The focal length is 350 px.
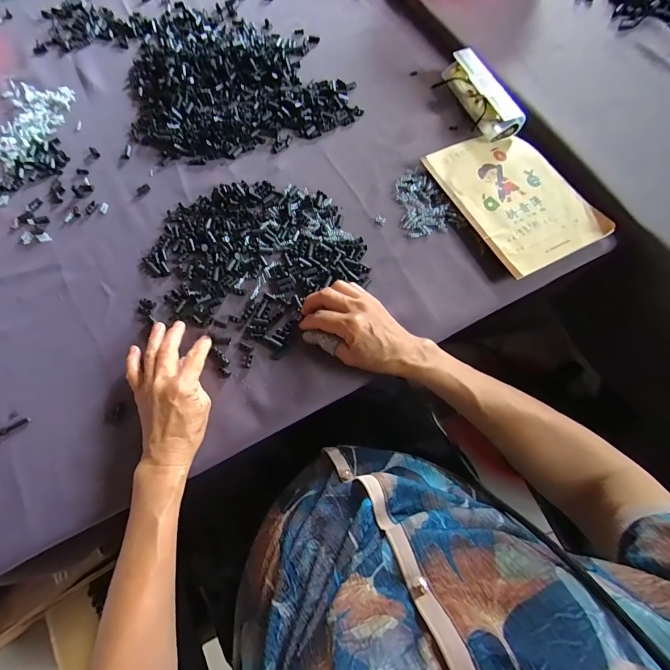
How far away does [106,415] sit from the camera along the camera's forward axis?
37.0cm

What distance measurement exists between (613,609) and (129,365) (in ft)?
1.385

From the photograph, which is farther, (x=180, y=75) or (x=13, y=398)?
(x=180, y=75)

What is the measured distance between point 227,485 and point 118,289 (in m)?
0.296

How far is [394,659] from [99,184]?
605 mm

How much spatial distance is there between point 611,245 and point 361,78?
1.424 feet

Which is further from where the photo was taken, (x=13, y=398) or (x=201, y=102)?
(x=201, y=102)

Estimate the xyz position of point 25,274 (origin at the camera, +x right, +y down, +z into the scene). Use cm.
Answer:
(-40.6, -8.0, 42.6)

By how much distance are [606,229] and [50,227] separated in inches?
28.19

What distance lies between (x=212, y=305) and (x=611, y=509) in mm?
438

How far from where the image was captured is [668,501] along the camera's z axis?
1.045ft

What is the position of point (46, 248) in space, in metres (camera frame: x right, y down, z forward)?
(-0.390, -0.118, 0.437)

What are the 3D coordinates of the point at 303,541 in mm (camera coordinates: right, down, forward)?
(-30, 185, 320)

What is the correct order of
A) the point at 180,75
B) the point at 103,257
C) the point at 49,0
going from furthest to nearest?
the point at 49,0, the point at 180,75, the point at 103,257

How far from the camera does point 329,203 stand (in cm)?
45.7

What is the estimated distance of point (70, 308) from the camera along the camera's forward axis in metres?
0.411

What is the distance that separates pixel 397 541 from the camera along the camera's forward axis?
0.270m

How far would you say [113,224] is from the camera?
44.6 centimetres

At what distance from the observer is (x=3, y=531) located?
1.130ft

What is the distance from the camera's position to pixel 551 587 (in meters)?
0.223

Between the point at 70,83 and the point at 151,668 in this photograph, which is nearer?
the point at 151,668

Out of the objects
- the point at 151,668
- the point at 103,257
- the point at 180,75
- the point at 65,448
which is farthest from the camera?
the point at 180,75

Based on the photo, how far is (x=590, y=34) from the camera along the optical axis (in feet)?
1.885
